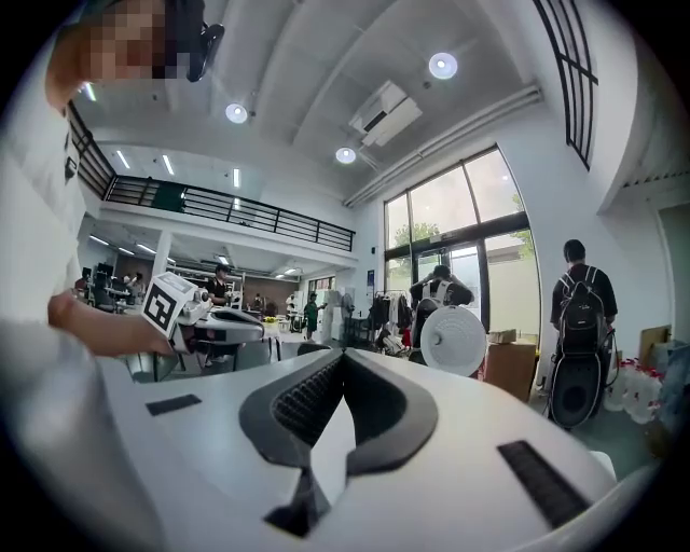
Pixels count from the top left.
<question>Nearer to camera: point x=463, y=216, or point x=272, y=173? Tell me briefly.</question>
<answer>Point x=463, y=216 is the nearer one.</answer>
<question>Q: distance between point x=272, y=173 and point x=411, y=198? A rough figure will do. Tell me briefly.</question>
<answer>They're about 4.0 meters apart.</answer>
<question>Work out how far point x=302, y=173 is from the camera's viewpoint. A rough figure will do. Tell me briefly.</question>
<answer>Depth: 4.4 meters.</answer>
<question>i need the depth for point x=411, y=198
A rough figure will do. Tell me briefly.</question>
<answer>It's 4.1 meters away.</answer>
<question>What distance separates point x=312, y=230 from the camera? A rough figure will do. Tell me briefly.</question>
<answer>Around 4.5 meters.</answer>
